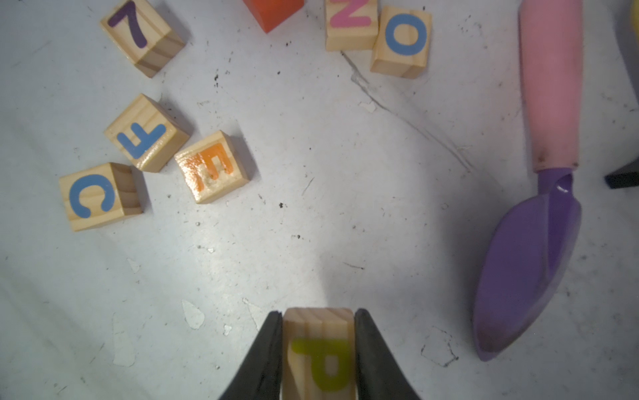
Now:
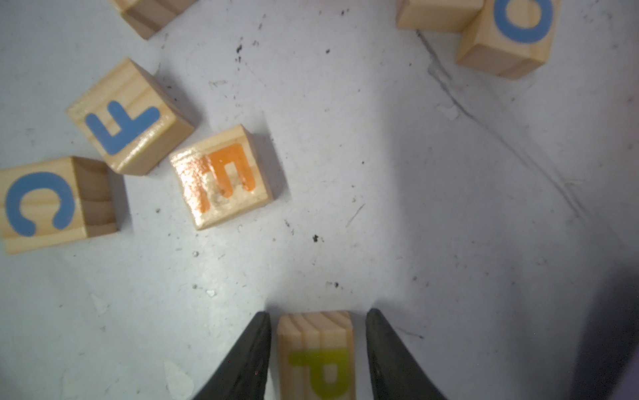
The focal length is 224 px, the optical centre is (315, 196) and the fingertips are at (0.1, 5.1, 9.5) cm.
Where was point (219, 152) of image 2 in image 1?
[207, 149]
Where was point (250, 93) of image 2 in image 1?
[226, 107]
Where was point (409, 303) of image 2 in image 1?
[351, 244]
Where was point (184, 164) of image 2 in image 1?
[184, 160]
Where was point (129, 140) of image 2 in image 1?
[147, 148]
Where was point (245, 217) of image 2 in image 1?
[230, 195]
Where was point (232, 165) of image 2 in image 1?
[217, 157]
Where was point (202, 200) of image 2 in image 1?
[198, 183]
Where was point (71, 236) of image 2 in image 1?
[114, 215]
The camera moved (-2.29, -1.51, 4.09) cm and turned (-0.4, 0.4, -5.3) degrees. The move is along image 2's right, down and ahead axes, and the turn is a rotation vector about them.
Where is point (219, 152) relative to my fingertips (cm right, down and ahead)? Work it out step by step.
In image 1: (207, 149)
Lens distortion: small, but non-square pixels can throw off triangulation
Estimated depth: about 8.5 cm
Right of the camera = (x - centre x) * depth / focal length = (219 - 315) * 8.5 / 224 = -3.6 cm
Down from the camera = (y - centre y) * depth / focal length = (152 - 196) * 8.5 / 224 = -1.7 cm
Offset = (right, down, depth) - fingertips = (-3.6, -1.7, 8.5) - (0.1, 5.1, 9.5) = (-3.7, -6.8, -1.0) cm
Between the fingers? no
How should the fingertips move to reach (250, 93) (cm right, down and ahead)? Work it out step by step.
In image 1: (226, 107)
Lens distortion: small
Without the rotation = (226, 107) rotated by (0.4, -0.4, 5.3) degrees = (233, 97)
Parallax in x = 233 - 250 = -17 px
Pixels from centre = 233 - 315 = -82 px
Depth = (focal length * move right - pixels from centre * move ahead) / parallax = (224 * (-2.29) - (-82) * 4.09) / (-17) = (-512.96 - (-335.38)) / (-17) = -177.58 / (-17) = 10.4 cm
Right of the camera: about -3.0 cm
Down from the camera: about -4.5 cm
Offset = (right, down, depth) - fingertips = (-3.0, -4.5, 10.4) - (0.1, 5.1, 9.5) = (-3.1, -9.6, 0.9) cm
Between the fingers? no
